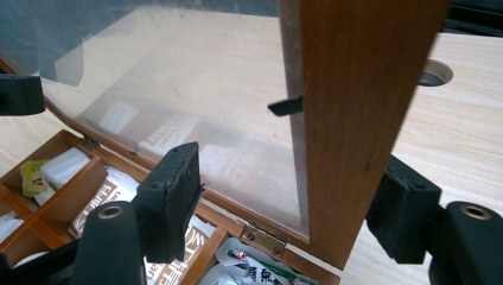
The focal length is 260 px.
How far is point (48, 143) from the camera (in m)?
0.228
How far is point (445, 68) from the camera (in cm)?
27.3
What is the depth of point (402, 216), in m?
0.068
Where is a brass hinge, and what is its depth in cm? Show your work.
Pixel: (271, 242)
Opposite edges: (244, 229), (283, 249)
Apparent span = sqrt((283 - 244)**2 + (249 - 229)**2) = 44 px
Physical span ~ 2.4 cm
Depth = focal length * physical span / apparent span = 260 * 2.4 / 44 = 14.2 cm
